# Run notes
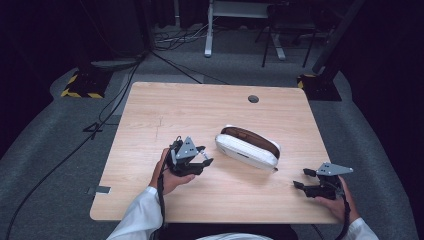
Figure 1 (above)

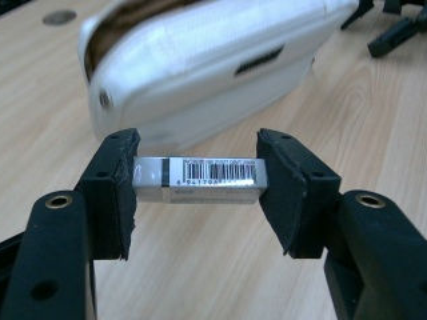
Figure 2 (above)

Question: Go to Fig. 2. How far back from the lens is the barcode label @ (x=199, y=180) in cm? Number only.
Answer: 9.2

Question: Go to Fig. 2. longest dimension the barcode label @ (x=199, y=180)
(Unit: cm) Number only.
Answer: 2.5

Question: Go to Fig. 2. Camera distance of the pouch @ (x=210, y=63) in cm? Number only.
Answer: 16.5

